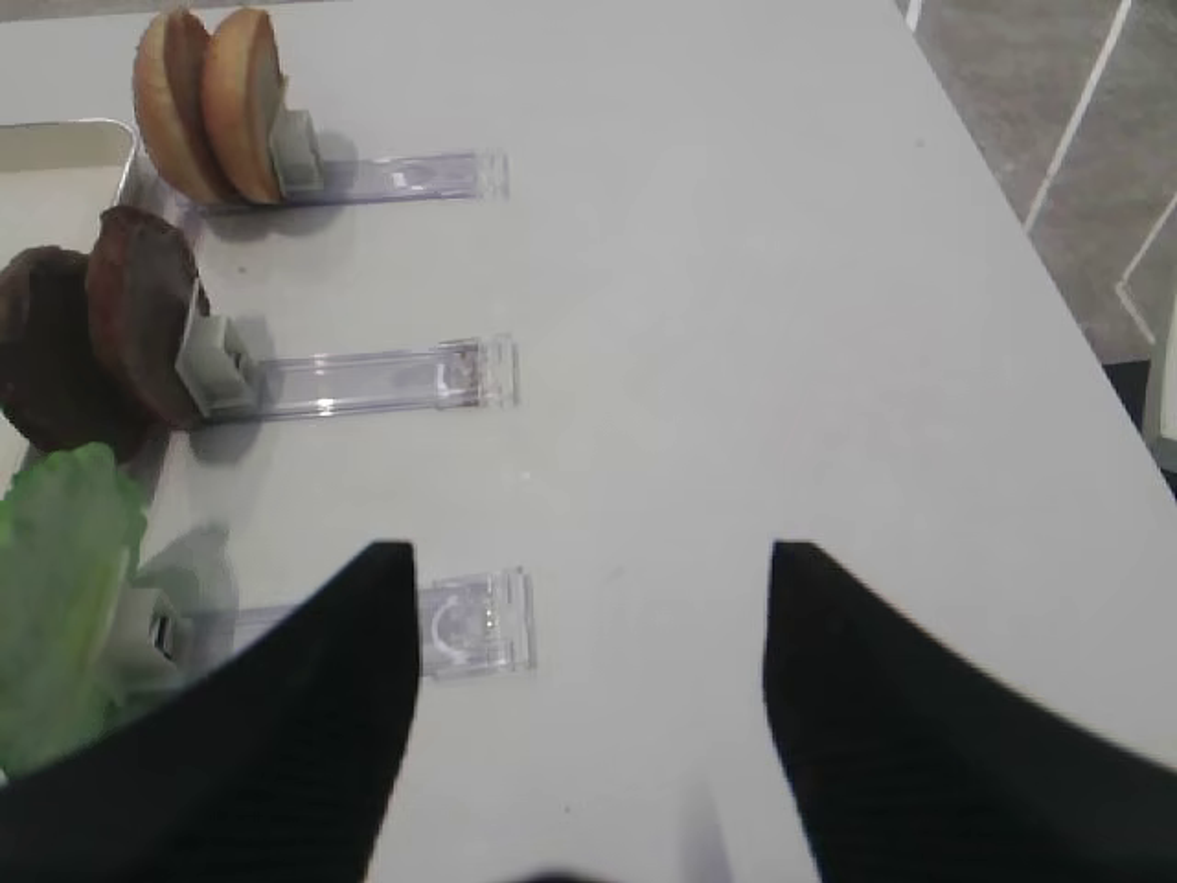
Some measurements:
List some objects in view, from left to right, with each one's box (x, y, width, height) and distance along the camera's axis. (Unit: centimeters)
1. green lettuce leaf: [0, 445, 147, 331]; 28.9 cm
2. white tray: [0, 120, 136, 366]; 51.2 cm
3. clear plastic rail: [208, 335, 311, 88]; 42.4 cm
4. clear plastic rail: [232, 568, 303, 111]; 34.6 cm
5. clear plastic rail: [287, 151, 221, 55]; 51.2 cm

